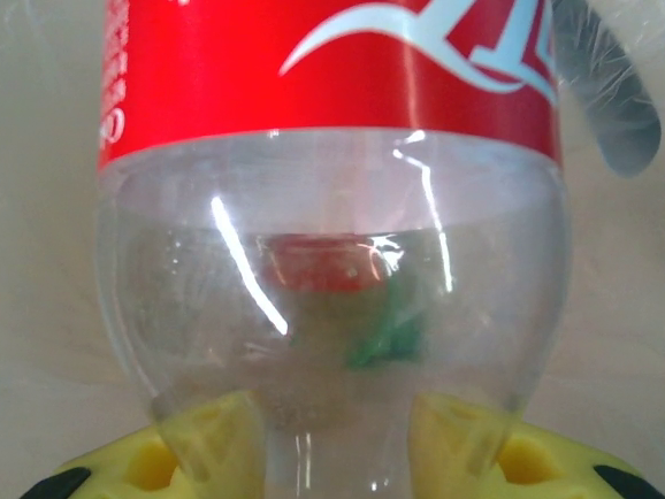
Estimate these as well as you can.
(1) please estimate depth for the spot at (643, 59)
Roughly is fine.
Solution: Approx. 6 inches.
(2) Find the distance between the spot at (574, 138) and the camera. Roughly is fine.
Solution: Approx. 8 inches.
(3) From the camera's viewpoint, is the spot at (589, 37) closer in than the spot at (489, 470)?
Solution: No.
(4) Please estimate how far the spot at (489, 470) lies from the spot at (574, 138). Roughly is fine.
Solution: Approx. 7 inches.
